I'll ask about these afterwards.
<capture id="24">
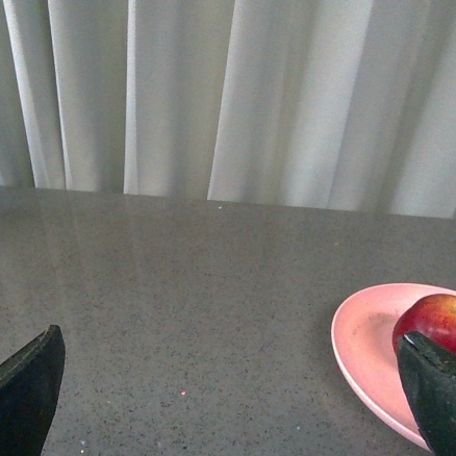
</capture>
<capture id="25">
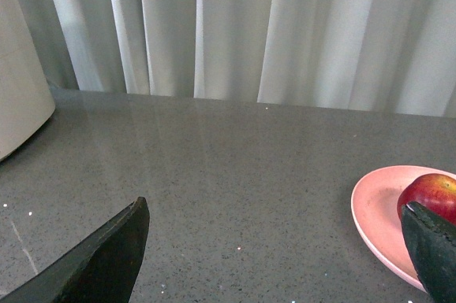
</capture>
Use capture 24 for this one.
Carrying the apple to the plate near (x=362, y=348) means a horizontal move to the left in the frame.
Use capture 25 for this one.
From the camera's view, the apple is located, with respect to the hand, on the right.
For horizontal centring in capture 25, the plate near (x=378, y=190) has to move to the left.
